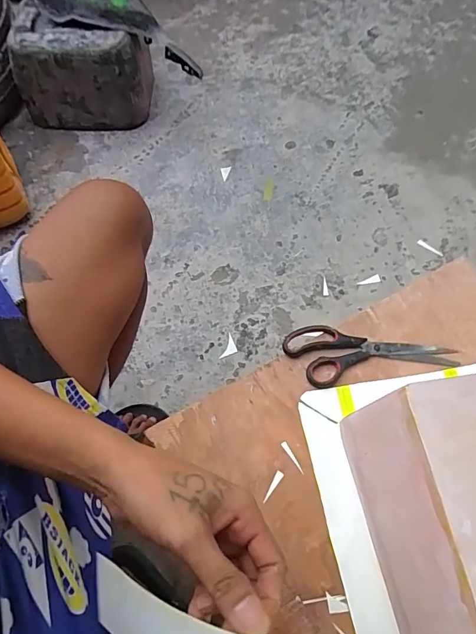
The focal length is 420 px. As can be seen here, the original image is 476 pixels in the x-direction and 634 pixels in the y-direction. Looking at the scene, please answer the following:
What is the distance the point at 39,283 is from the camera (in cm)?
42.1

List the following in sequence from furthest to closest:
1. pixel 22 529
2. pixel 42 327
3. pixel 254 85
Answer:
pixel 254 85
pixel 42 327
pixel 22 529

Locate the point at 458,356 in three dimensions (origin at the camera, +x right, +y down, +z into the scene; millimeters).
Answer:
(306, 61, 605)

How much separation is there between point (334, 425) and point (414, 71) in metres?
1.17

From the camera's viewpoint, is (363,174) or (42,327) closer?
(42,327)

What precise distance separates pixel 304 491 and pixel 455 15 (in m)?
1.57

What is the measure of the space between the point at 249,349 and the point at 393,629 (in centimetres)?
50.8

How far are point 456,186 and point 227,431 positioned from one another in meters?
0.89

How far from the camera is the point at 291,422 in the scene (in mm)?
544

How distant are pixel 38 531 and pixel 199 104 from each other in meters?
1.14

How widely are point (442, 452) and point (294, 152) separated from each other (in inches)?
35.76

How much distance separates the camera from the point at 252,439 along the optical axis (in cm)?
53.0

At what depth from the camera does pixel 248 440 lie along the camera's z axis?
1.733ft

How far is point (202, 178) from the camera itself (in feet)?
3.52

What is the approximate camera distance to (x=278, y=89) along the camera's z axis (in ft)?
4.03

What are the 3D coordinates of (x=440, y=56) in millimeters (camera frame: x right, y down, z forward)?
(580, -743, 1341)

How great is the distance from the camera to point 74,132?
112.9cm

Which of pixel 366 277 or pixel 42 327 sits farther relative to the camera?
pixel 366 277

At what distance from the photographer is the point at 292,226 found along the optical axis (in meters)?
1.01

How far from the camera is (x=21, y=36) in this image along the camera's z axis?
1.00m

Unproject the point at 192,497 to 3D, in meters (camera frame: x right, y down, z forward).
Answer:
(-0.029, 0.114, 0.250)

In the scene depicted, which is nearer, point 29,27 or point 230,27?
point 29,27

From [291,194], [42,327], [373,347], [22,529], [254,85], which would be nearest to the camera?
[22,529]
